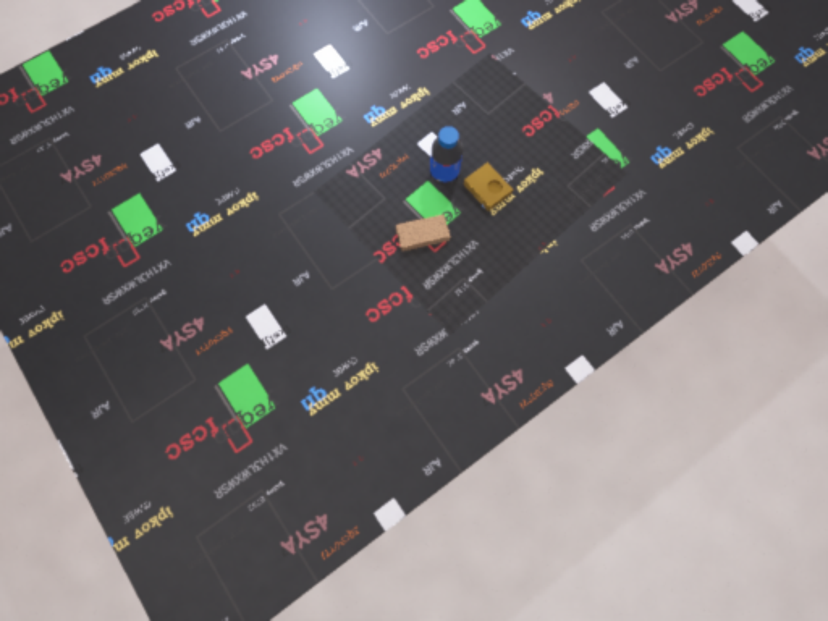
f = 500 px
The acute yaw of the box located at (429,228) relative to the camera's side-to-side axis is 14°.
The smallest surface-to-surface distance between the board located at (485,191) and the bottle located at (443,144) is 1.4 centimetres.
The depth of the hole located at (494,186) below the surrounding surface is 0.9 centimetres.
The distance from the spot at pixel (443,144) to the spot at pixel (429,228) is 13.4 centimetres.
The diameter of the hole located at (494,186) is 2.6 centimetres.
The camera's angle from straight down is 15°.
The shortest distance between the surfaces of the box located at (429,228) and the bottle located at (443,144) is 6.2 centimetres.
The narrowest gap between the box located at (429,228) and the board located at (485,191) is 6.9 centimetres.
